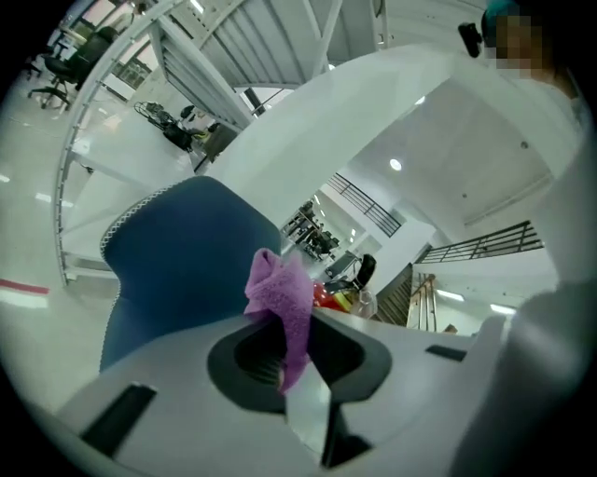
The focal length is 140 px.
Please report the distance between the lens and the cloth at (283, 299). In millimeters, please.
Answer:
90 mm
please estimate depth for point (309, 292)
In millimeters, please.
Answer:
98 mm
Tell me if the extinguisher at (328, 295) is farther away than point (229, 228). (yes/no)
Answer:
no
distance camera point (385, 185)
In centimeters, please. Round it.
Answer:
467 cm
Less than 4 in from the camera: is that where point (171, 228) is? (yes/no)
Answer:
no
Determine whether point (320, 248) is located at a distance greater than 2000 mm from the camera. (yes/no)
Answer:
yes
